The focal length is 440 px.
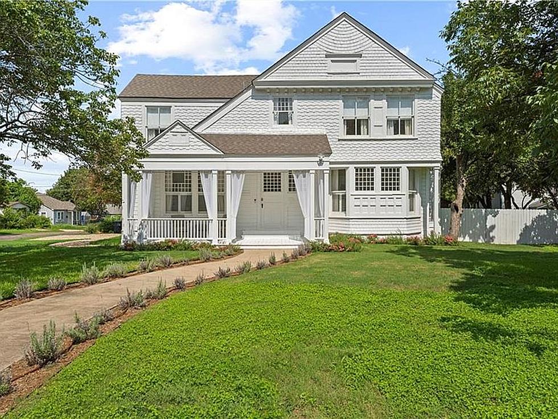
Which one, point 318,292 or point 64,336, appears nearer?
point 64,336

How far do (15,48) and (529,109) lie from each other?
43.8ft

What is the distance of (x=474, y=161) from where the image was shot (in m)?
22.9

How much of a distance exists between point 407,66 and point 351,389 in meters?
18.4

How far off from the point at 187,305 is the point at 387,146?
14757 millimetres

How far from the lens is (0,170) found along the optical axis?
48.4 ft

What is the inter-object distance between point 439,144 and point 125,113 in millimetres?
14829

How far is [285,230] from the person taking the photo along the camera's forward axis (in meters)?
19.8

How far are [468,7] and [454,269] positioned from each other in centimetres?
707

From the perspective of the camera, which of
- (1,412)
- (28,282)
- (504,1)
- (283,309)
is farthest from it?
(504,1)

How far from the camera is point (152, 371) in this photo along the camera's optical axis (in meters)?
4.82

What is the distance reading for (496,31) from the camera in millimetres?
10984

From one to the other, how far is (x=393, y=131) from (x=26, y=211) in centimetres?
5935

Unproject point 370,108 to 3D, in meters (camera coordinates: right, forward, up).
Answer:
(4.20, 20.11, 4.63)

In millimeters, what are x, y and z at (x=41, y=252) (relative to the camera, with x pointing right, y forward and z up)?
(-9408, 17406, -1690)

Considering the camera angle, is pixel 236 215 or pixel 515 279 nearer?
pixel 515 279

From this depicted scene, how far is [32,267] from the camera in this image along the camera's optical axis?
12.5m

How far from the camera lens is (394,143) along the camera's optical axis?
2014 centimetres

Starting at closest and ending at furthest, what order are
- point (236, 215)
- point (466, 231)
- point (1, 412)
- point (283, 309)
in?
point (1, 412), point (283, 309), point (236, 215), point (466, 231)

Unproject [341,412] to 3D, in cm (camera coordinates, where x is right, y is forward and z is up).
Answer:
(58, 402, -185)

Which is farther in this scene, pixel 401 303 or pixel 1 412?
pixel 401 303

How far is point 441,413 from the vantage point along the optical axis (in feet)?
13.1

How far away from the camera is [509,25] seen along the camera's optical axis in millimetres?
10898
